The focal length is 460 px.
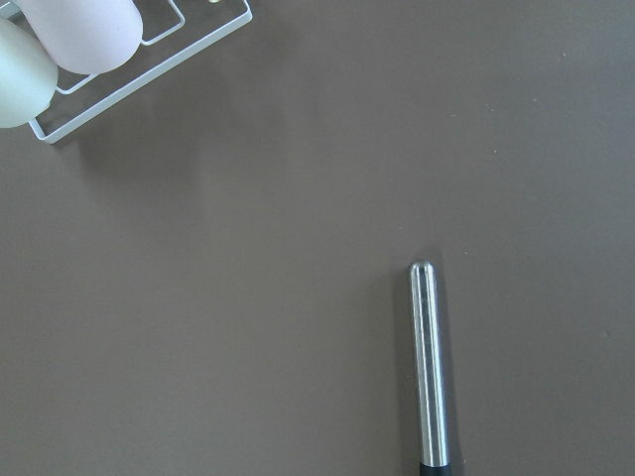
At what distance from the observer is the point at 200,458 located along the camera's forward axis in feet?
1.38

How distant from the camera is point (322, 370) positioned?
1.373 feet

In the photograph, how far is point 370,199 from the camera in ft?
1.38

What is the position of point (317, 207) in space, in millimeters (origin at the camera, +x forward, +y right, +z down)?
(424, -1, -30)

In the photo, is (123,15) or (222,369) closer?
(123,15)

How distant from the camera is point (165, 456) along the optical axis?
423mm

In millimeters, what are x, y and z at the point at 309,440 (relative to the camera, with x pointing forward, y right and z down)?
(417, -8, 181)

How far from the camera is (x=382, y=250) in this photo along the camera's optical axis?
42.0cm

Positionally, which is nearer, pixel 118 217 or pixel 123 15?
pixel 123 15

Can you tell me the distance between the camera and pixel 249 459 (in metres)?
0.42

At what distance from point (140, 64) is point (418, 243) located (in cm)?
30.8

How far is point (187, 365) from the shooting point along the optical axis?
424 mm

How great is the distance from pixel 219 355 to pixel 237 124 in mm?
214

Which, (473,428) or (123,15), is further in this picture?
(473,428)

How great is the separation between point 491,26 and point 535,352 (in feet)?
0.98

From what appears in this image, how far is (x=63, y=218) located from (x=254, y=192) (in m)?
0.18

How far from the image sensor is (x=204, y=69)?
0.43m

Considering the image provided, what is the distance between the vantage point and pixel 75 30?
313 millimetres

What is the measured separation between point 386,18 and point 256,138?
0.16 metres

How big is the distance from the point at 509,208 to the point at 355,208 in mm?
138

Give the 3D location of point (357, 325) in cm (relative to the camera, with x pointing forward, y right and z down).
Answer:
(41.8, 3.6, 7.7)
